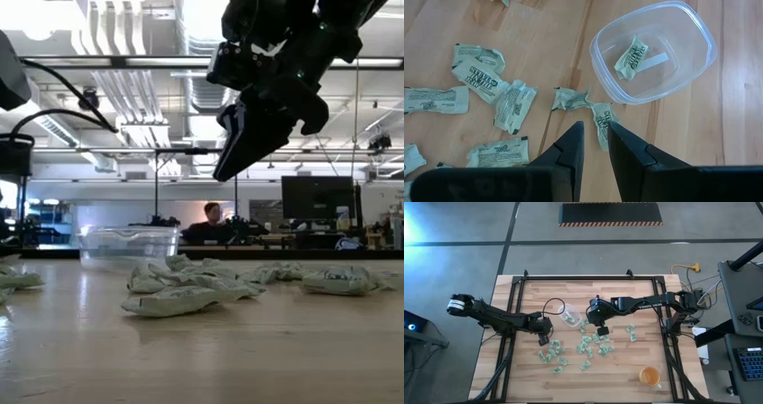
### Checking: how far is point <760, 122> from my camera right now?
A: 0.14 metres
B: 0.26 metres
B

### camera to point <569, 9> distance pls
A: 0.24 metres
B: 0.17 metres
A

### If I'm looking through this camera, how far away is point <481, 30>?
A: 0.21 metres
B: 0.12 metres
A

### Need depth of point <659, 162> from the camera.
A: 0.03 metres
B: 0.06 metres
B

